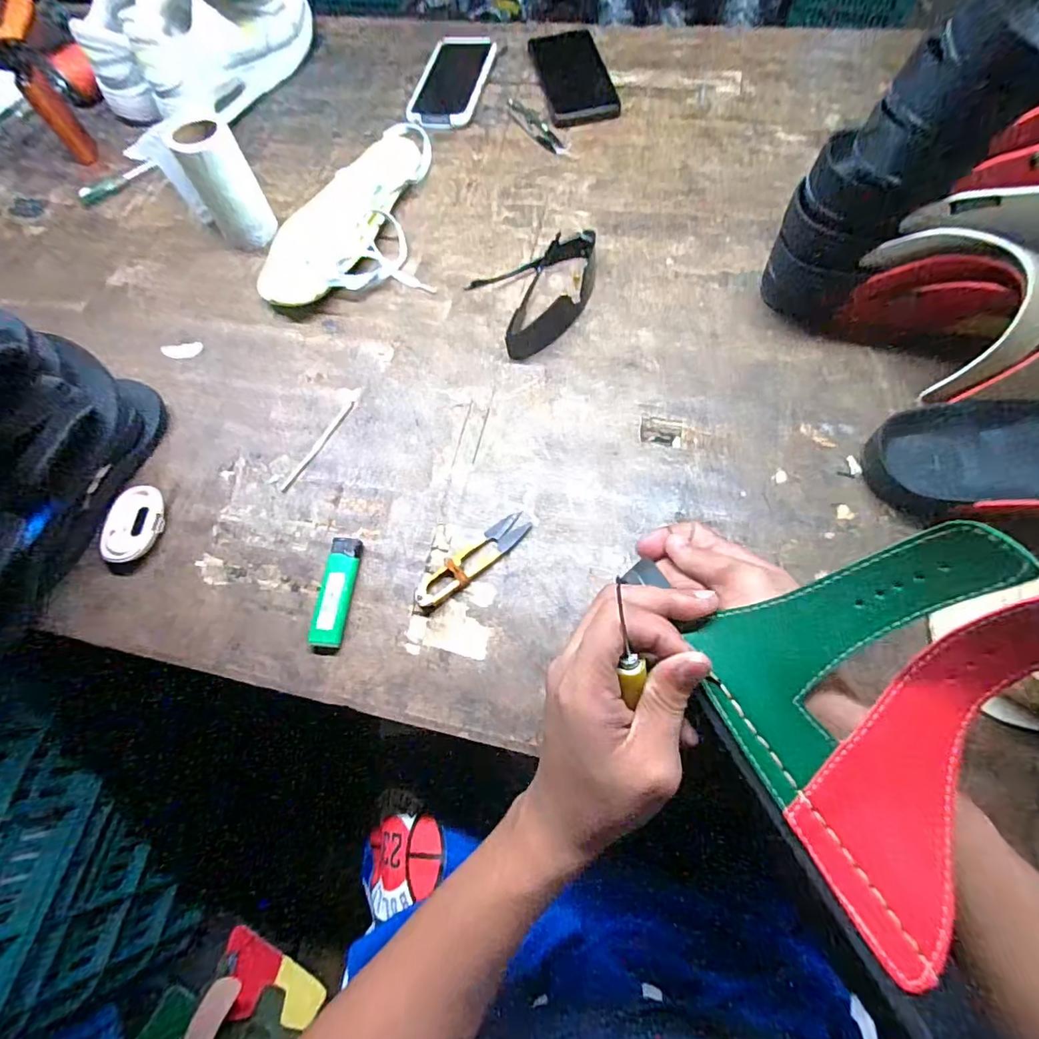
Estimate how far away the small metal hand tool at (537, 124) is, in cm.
58.2
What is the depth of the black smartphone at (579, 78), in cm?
60.7
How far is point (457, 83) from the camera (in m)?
0.610
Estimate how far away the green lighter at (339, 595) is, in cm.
38.1
